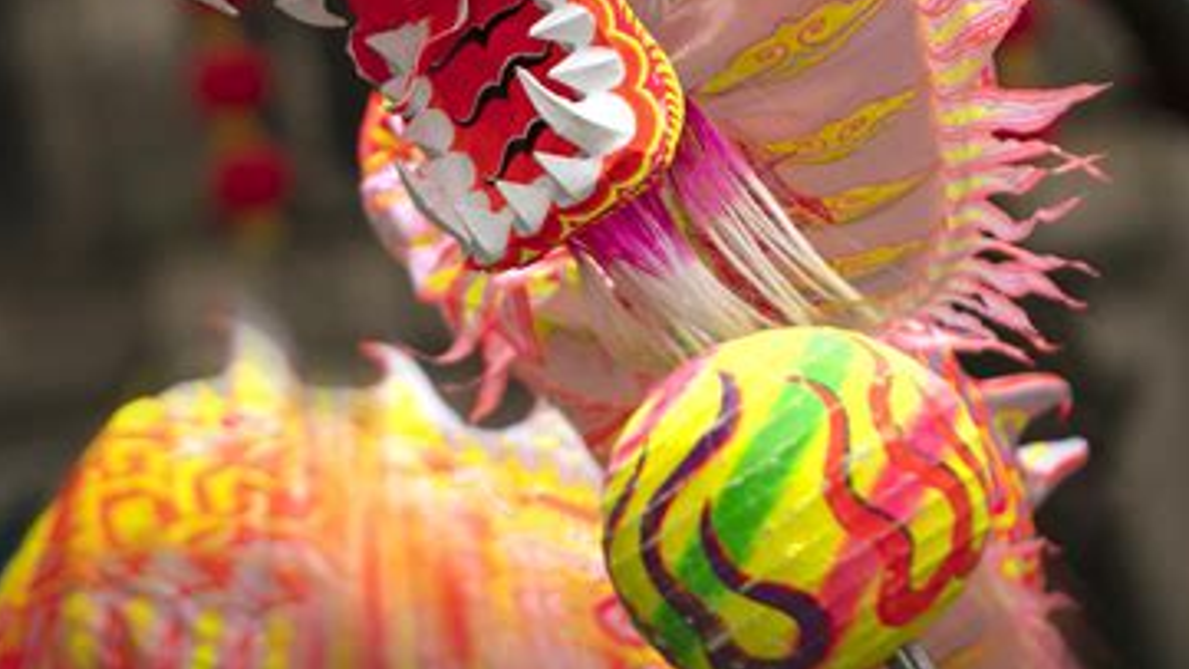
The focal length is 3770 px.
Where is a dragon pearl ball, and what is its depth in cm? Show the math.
Pixel: (795, 509)
Edges: (624, 604), (969, 413)
Span in the image = √((969 − 624)² + (604 − 413)²) = 394 px
Actual span ≈ 32.0 cm
Distance from the camera = focal length × actual span ÷ span in the image = 3770 × 32.0 ÷ 394 = 306.2 cm
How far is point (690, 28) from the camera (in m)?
3.41
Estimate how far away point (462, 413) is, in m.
3.78
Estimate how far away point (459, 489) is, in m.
3.61
